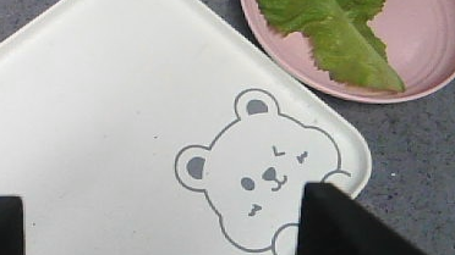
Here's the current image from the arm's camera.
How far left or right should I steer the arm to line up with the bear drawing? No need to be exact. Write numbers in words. right: seven centimetres
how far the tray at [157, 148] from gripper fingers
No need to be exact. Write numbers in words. thirty-two centimetres
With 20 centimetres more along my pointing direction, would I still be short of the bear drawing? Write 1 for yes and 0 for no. 1
